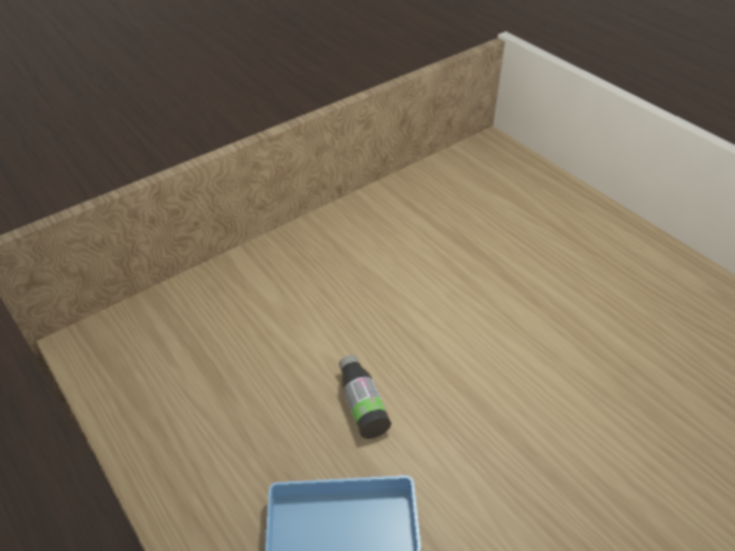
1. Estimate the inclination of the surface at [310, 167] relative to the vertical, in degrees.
0°
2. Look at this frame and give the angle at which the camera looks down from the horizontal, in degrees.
45°
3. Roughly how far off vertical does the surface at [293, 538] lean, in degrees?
90°
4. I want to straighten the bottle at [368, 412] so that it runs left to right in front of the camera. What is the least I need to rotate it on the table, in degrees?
71°
